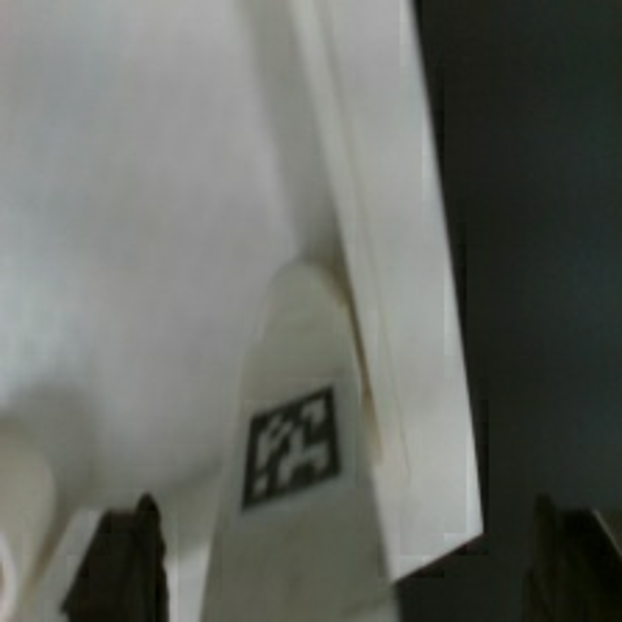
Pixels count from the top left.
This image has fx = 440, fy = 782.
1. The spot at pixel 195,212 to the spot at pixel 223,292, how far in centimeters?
1.8cm
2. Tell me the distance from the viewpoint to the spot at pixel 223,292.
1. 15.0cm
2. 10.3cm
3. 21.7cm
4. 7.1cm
1
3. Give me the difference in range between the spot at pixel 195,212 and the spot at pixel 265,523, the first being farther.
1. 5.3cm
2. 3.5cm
1
